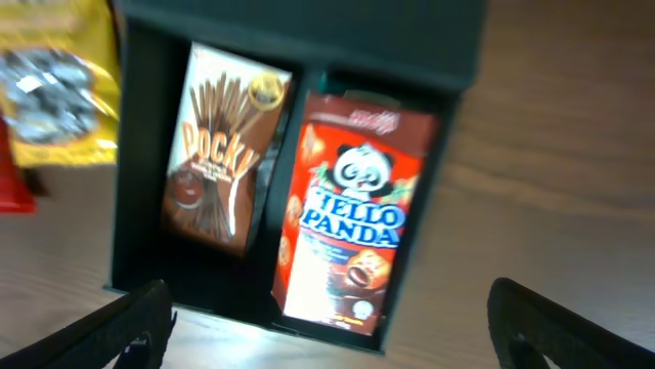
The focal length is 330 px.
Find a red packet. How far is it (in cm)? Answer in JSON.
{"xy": [364, 141], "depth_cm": 18.4}
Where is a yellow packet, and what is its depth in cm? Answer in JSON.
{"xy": [59, 93], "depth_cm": 25.3}
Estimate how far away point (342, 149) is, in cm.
18.6
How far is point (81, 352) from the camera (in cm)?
6.2
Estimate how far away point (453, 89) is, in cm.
18.0
